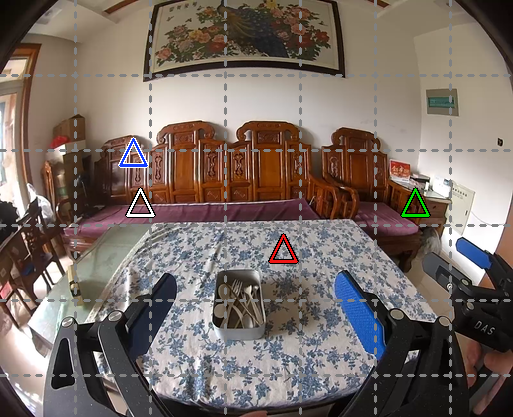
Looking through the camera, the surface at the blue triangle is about 1.5 metres away.
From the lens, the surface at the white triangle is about 1.6 metres away.
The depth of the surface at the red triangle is 0.8 metres.
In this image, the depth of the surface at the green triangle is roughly 1.2 metres.
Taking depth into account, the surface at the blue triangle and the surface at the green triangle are 2.5 metres apart.
